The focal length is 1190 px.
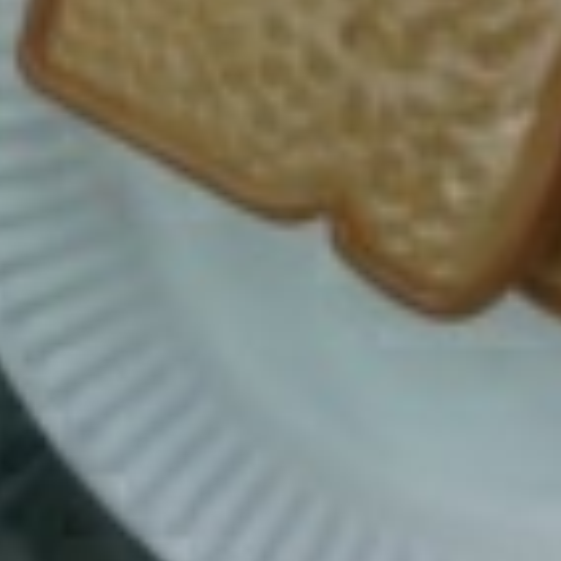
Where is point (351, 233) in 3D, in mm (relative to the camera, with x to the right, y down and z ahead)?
(10, -7, 164)

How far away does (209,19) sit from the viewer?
165 millimetres

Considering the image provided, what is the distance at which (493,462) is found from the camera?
214mm

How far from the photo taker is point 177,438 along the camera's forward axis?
0.236m

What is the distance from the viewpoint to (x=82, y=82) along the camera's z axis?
6.97 inches

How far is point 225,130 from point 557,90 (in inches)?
1.87

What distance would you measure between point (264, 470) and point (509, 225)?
0.096 meters

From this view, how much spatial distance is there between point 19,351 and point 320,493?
66 mm

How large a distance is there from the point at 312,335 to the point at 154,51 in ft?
0.242

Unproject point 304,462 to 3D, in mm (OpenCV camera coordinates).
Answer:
(5, 35, 231)

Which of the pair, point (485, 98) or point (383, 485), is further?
point (383, 485)

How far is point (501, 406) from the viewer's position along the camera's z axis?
0.686 ft

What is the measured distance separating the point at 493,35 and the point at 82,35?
6.2 cm

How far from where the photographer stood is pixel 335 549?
8.95 inches

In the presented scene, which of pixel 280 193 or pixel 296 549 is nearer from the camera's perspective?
pixel 280 193

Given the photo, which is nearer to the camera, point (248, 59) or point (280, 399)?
point (248, 59)

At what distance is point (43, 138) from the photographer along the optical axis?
23.1 centimetres

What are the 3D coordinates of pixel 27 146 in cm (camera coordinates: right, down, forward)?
(-4.8, -2.6, 23.1)

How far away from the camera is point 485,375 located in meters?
0.209

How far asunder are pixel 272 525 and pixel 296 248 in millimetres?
55

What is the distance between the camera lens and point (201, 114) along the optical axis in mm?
170
